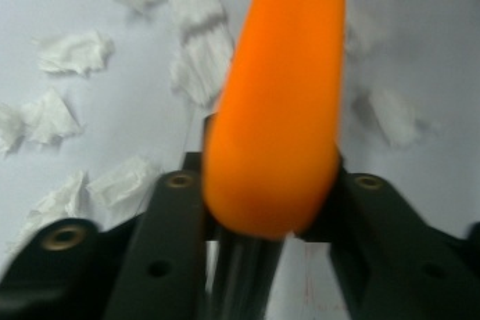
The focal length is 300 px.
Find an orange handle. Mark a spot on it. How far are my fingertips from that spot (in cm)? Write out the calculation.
Where the fingertips would meet: at (250, 153), depth ≈ 10.8 cm
Orange handle: at (271, 154), depth ≈ 7.4 cm
Forward = object depth - fingertip depth = 7.4 - 10.8 = -3.4 cm
Right of the fingertips ≈ 0.4 cm
Down from the fingertips ≈ 0.2 cm
Distance = √(forward² + right² + down²) = √((-3.4)² + 0.4² + 0.2²) = 3.4 cm
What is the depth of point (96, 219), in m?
0.199
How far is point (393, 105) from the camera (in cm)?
18.6
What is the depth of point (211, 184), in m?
0.079
